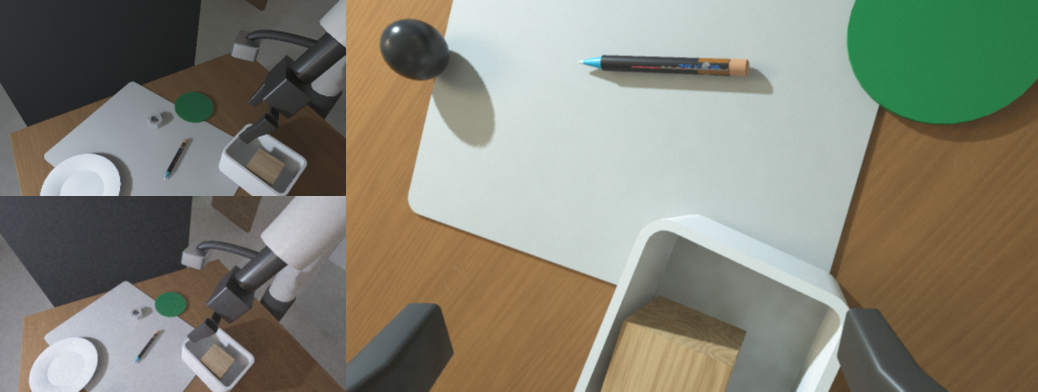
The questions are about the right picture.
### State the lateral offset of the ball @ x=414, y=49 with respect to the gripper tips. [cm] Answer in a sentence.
To be in line with the ball @ x=414, y=49, the fingertips should slide 16.3 centimetres to the left.

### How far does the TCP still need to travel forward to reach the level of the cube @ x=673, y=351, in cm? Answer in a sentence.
To be level with the cube @ x=673, y=351, the gripper must still advance 6.3 centimetres.

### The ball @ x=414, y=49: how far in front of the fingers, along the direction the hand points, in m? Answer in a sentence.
To be level with the ball @ x=414, y=49, the gripper must still advance 0.200 metres.

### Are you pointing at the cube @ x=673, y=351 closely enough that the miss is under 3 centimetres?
no

